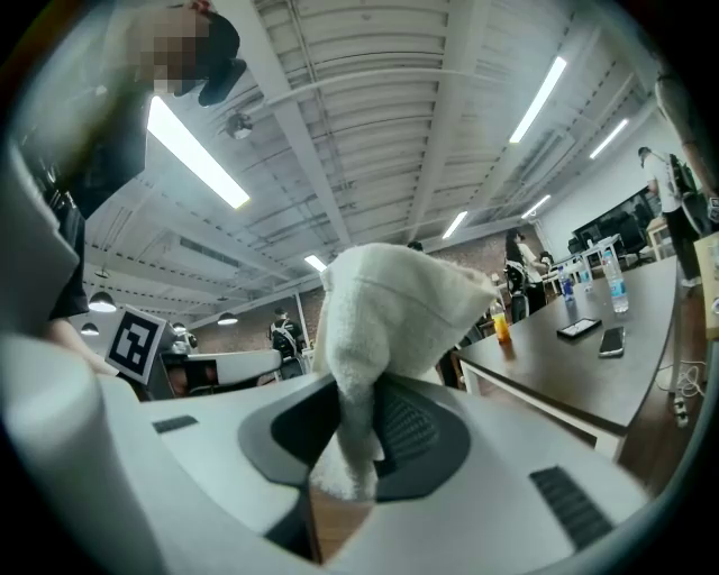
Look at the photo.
Find the depth of the point at <294, 217>. Measure in cm. A rough figure will do. Return JSON. Answer: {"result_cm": 267}
Which has the lower depth value, the point at <369, 384> or the point at <229, 266>? Return JSON. Answer: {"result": "point at <369, 384>"}
What is the distance between the camera and the point at <373, 184>? Measure in cm. A rough figure will do. Return JSON. Answer: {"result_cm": 246}
Compute the depth of the point at <382, 166> in camera coordinates. Measure in cm. A rough figure will do. Return JSON. Answer: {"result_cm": 213}
Need depth of the point at <267, 225> from the camera. Measure in cm. A rough figure will do. Return JSON. Answer: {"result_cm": 261}
Tell me the distance between the camera and the point at <227, 219>. Measure in cm. A rough figure will do. Return JSON. Answer: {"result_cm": 211}
